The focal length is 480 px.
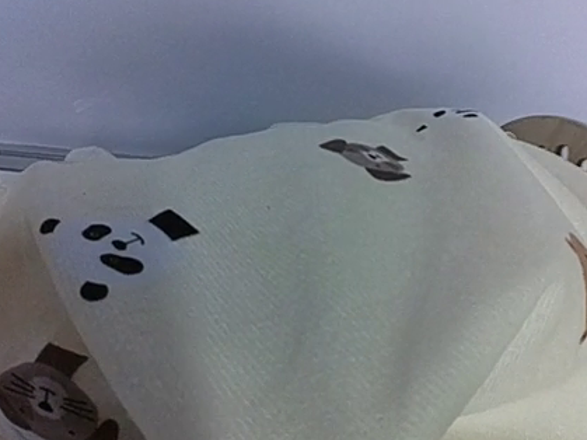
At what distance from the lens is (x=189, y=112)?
1.746 ft

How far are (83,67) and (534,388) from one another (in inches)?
20.25

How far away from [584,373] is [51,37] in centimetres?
52.4

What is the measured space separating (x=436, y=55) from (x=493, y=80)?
85 millimetres

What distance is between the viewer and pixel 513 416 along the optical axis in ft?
0.312

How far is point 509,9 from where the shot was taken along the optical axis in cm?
42.8

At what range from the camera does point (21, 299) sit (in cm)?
12.2

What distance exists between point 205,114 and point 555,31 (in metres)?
0.413

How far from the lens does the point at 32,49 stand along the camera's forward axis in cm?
44.5

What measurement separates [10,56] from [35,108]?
7.7cm

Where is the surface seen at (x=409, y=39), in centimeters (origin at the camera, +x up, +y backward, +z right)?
(18.8, -46.3, 12.0)

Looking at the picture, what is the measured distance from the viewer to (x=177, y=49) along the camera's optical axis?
46.3 centimetres

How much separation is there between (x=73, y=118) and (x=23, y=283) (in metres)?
0.464

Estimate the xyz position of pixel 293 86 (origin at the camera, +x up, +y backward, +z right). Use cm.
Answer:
(14.6, -50.8, -0.1)

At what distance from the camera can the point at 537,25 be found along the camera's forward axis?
1.450 feet

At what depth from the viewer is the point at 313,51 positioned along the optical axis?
0.474 meters

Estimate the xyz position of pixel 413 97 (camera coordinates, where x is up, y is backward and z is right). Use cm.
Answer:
(14.2, -52.6, 13.9)

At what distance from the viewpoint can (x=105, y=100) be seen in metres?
0.507
